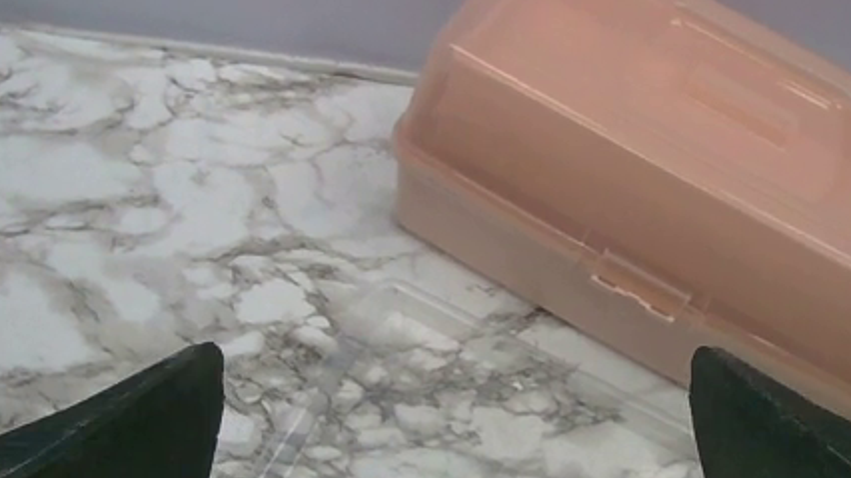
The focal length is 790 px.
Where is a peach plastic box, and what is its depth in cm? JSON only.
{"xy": [706, 187], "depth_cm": 49.4}
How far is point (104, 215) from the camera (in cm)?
61.5
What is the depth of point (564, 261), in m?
0.577
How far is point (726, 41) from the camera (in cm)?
56.7
